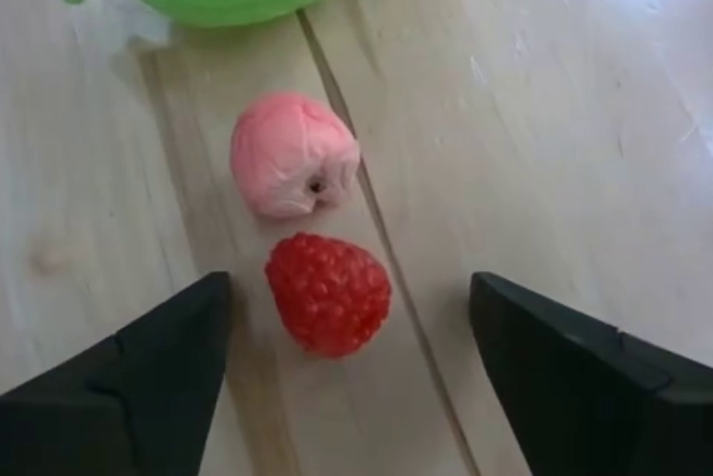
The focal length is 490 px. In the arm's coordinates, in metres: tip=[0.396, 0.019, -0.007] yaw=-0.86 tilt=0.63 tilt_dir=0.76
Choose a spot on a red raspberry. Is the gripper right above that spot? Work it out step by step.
Red raspberry: pixel (328, 291)
Going straight down, the gripper lands at: (364, 293)
Offset right in the image ≈ -0.008 m
Offset up in the image ≈ -0.001 m
Image right, in the arm's axes = (cos(yaw), sin(yaw)) = (cos(-0.86), sin(-0.86)) = (0.652, -0.758)
Image up, in the arm's axes = (-sin(yaw), cos(yaw)) = (0.758, 0.652)
Move = offset right × image right + offset up × image up = -0.008 × (0.652, -0.758) + (-0.001) × (0.758, 0.652) = (-0.006, 0.005) m
Target = tip + move = (0.396, 0.019) + (-0.006, 0.005) = (0.390, 0.024) m
Length of the move = √((-0.006)² + 0.005²) = 0.008 m
Lined up (within 0.02 m)? 0.008 < 0.02, so yes
